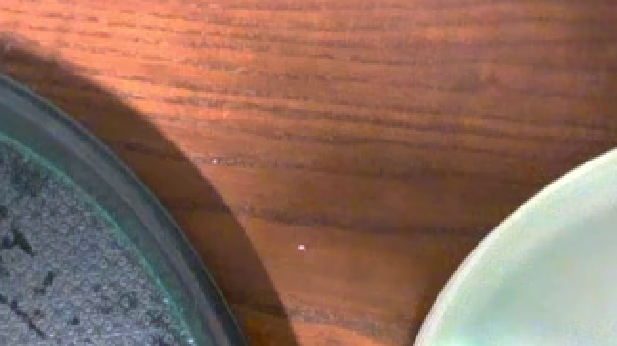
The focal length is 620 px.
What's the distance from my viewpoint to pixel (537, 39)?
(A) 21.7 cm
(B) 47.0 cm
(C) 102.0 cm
A
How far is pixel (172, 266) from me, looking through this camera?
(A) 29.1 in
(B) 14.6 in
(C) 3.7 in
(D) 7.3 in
D
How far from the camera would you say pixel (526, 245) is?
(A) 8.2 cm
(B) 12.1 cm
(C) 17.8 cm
C
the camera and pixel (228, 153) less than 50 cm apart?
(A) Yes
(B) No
A
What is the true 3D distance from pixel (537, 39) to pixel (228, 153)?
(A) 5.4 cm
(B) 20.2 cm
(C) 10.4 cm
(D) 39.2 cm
C
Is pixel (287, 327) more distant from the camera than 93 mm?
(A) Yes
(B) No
A
